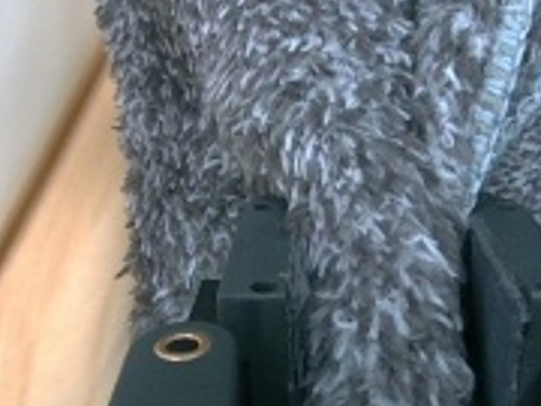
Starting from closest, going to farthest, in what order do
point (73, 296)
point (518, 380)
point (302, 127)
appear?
point (518, 380) < point (302, 127) < point (73, 296)

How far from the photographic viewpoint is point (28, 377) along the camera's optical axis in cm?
15.5

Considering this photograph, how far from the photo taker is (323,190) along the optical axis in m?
0.09

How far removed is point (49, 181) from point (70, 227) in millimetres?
17

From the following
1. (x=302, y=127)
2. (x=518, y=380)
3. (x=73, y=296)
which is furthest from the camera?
(x=73, y=296)

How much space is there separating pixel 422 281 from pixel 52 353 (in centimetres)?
10.4

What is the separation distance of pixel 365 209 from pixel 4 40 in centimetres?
10.5

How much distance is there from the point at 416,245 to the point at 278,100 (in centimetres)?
3.2

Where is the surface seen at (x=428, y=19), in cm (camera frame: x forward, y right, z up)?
(10.9, 2.6, 3.0)

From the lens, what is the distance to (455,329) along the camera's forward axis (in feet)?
0.28

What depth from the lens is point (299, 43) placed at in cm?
10.7

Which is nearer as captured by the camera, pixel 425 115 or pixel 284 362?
pixel 284 362

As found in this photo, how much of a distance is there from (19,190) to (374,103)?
10.9 centimetres

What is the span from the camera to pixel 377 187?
0.09m

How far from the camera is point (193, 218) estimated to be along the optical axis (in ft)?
0.37

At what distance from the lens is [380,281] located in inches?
3.38

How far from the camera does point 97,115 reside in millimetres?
195

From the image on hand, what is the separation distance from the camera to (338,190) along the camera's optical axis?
3.68 inches

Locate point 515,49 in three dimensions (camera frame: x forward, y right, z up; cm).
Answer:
(10.2, 3.9, 2.4)

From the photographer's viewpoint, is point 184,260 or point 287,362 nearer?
point 287,362

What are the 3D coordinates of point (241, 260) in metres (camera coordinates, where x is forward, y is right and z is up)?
(0.085, -0.003, -0.007)

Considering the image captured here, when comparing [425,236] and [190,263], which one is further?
[190,263]

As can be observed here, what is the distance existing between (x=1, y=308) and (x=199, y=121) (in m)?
0.08
